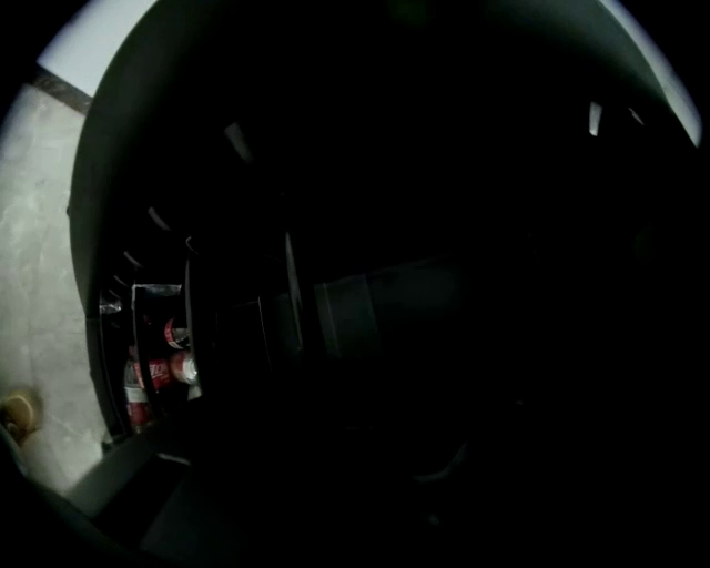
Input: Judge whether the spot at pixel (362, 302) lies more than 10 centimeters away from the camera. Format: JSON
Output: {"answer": true}
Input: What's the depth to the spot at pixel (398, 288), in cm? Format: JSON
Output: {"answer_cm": 27}
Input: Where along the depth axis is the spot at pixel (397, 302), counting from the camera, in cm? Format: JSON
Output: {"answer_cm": 26}
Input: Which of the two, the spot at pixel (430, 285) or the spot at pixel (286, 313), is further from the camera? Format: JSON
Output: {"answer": "spot at pixel (286, 313)"}
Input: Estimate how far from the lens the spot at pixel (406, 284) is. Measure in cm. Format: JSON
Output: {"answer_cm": 26}
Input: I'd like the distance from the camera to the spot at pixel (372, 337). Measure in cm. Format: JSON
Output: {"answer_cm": 27}
